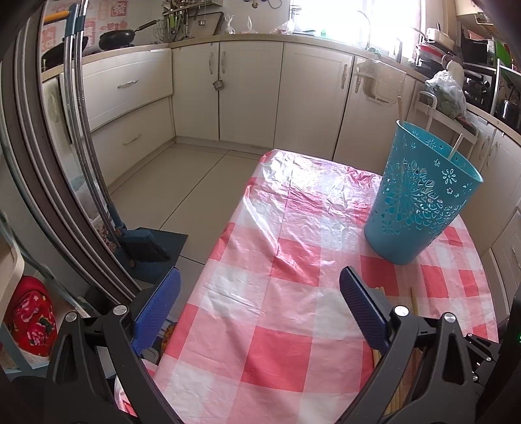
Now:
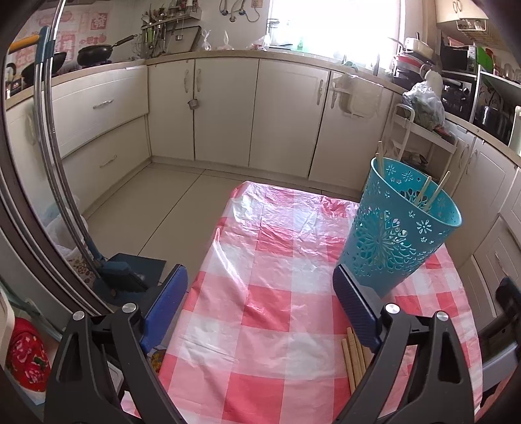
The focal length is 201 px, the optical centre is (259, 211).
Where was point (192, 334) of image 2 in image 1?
[217, 284]
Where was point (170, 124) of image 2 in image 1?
[194, 105]
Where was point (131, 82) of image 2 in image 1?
[155, 63]
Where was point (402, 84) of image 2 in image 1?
[425, 73]
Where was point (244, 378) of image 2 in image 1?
[269, 333]
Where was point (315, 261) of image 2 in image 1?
[343, 222]
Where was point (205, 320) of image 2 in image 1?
[232, 269]
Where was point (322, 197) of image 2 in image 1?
[349, 168]
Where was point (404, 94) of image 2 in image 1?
[427, 81]
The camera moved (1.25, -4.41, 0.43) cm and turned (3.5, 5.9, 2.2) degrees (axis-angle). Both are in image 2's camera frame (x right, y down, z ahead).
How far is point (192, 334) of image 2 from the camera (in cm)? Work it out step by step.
Match in image 1: (217, 284)
Lens distortion: too large to triangulate
Depth by eye ≈ 17.5 cm
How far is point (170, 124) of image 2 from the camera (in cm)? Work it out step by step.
Match in image 1: (194, 105)
Lens distortion: too large to triangulate
Depth by eye ≈ 110.7 cm
